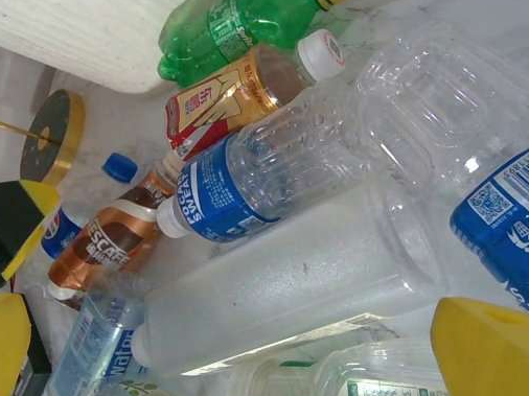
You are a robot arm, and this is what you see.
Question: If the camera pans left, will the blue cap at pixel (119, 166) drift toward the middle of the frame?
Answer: yes

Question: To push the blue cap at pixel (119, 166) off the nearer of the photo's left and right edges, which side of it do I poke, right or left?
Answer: right

